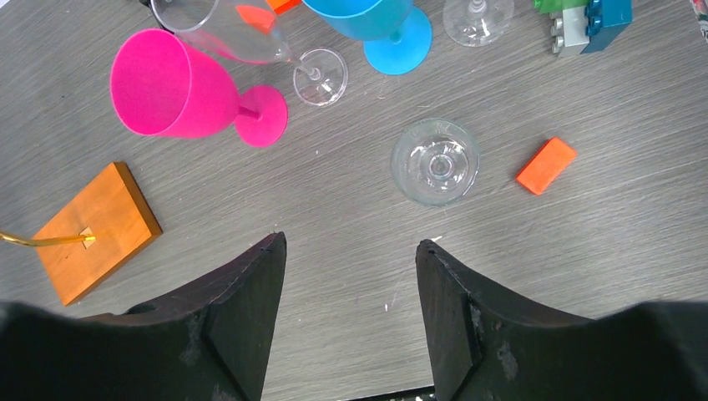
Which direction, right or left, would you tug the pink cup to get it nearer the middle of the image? Right
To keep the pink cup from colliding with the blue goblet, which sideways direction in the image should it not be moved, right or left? Right
